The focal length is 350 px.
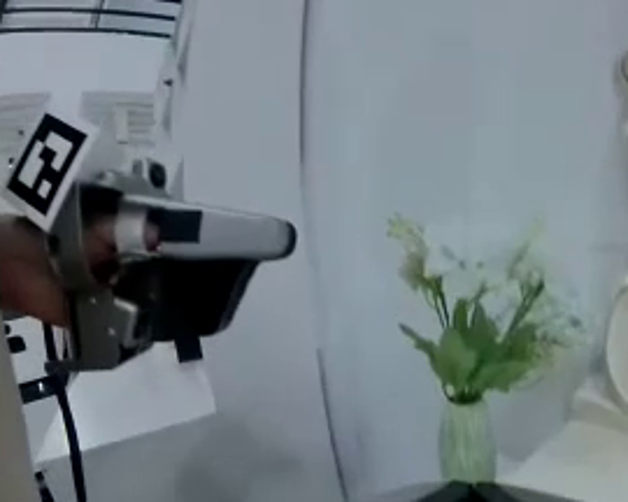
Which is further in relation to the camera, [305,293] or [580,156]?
[305,293]

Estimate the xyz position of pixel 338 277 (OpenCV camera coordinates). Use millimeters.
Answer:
(48, 53, 732)

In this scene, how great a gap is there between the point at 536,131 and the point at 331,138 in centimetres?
46.3

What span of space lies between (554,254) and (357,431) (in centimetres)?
60.6

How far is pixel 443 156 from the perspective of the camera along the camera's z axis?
0.458 m

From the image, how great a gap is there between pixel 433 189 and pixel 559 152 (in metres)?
0.193

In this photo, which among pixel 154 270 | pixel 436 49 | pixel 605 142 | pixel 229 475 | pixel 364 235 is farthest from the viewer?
pixel 229 475

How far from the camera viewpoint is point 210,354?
746 mm

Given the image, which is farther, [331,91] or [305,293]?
[305,293]

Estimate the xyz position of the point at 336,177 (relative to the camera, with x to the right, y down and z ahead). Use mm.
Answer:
(40, -144, 722)

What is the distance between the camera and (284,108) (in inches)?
33.25

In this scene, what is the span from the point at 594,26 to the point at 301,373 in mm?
831

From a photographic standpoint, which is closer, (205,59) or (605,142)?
(605,142)

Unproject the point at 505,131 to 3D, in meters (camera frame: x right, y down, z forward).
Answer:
(0.208, -0.148, 0.363)

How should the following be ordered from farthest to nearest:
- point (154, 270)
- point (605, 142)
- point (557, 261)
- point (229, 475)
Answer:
point (229, 475)
point (557, 261)
point (605, 142)
point (154, 270)

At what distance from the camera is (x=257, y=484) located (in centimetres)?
75.1

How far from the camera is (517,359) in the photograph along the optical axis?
0.244 m

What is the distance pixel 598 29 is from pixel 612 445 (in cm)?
41.0

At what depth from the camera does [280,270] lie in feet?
2.698

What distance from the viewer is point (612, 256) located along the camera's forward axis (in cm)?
24.8

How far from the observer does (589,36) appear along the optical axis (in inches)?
10.35

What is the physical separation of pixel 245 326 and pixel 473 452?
594 millimetres

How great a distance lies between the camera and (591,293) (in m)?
0.264
